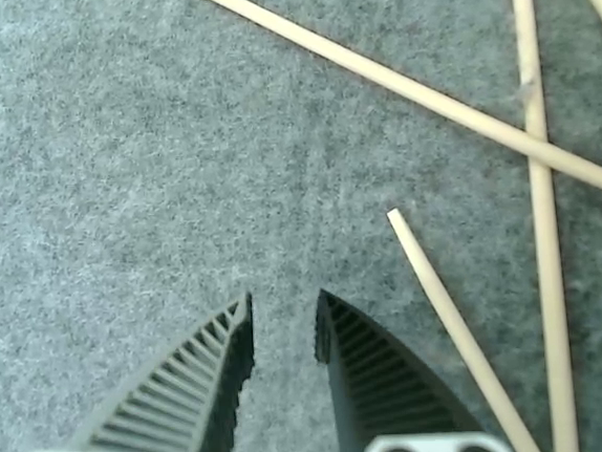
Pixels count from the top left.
From the viewpoint, the surface at (55, 213) is farther than the surface at (422, 330) by approximately 3.9cm.
The z-distance from the camera to the surface at (564, 310) is 14.0cm.
Seen from the camera, the surface at (577, 134) lies at a depth of 15.0cm.
